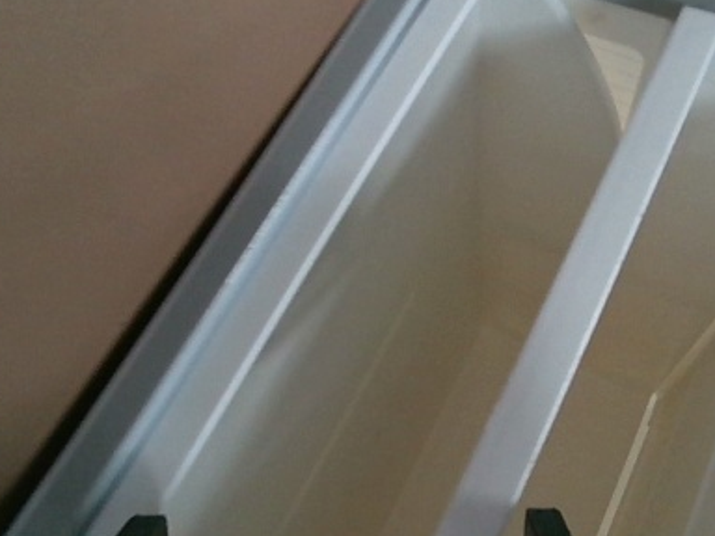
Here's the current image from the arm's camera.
Input: distance camera pixel 434,172
[A] 0.24 m
[B] 0.42 m
Output: [A] 0.24 m
Input: Is the distance from the camera to pixel 101,138 greater than the distance to pixel 520,174?
[A] Yes
[B] No
Output: [B] No
Input: Tell me the distance from the viewpoint to pixel 53,93.
[A] 0.12 m
[B] 0.08 m
[C] 0.05 m
Output: [A] 0.12 m
Input: Depth reading at pixel 40,488?
[A] 0.10 m
[B] 0.23 m
[C] 0.15 m
Output: [C] 0.15 m
Input: Tell me the distance between pixel 40,488 and pixel 53,93.
[A] 0.08 m
[B] 0.25 m
[C] 0.15 m
[D] 0.44 m
Output: [A] 0.08 m
Input: Depth to pixel 261,15, please.
[A] 0.34 m
[B] 0.16 m
Output: [B] 0.16 m
